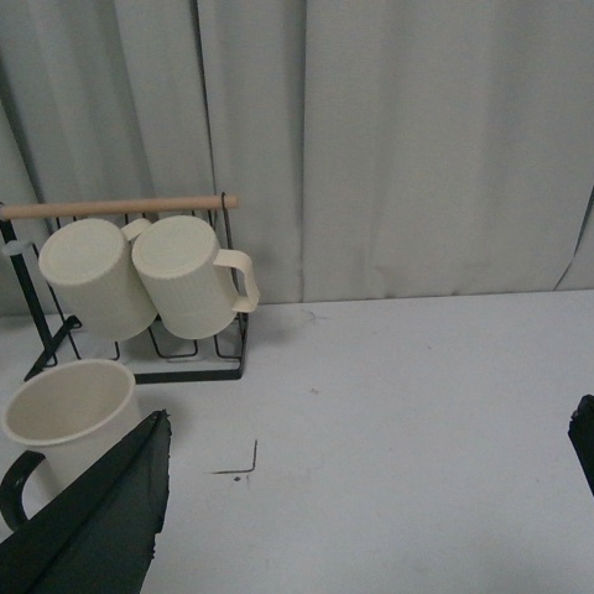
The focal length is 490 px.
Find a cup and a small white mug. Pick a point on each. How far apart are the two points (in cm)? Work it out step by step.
Cup: pixel (86, 256), depth ≈ 42.0 cm
Small white mug: pixel (182, 265), depth ≈ 41.7 cm
Offset in the image plane ≈ 8.4 cm
Depth offset = 42.0 - 41.7 = 0.3 cm
Distance = √(offset in the image plane² + depth offset²) = √(8.4² + 0.3²) = 8.4 cm
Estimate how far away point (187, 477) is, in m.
0.412
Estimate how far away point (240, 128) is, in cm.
50.0
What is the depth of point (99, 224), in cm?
43.7
